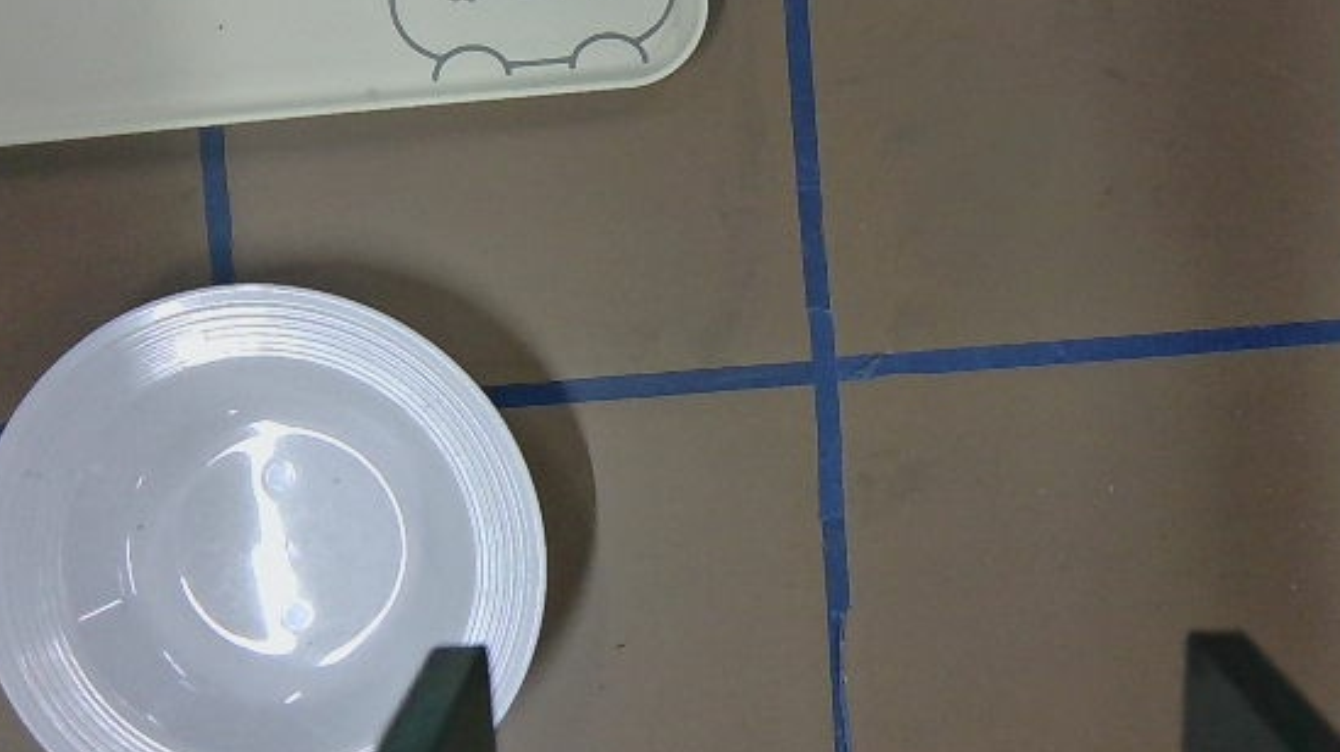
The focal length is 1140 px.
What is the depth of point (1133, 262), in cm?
47.6
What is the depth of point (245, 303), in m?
0.440
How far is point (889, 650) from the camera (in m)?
0.483
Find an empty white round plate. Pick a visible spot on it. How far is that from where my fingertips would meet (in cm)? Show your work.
Where the fingertips would meet: at (830, 662), depth ≈ 16.0 cm
Empty white round plate: at (255, 562), depth ≈ 47.0 cm
Forward = object depth - fingertip depth = 47.0 - 16.0 = 31.0 cm
Right of the fingertips ≈ -21.6 cm
Down from the fingertips ≈ 7.0 cm
Distance = √(forward² + right² + down²) = √(31.0² + (-21.6)² + 7.0²) = 38.4 cm
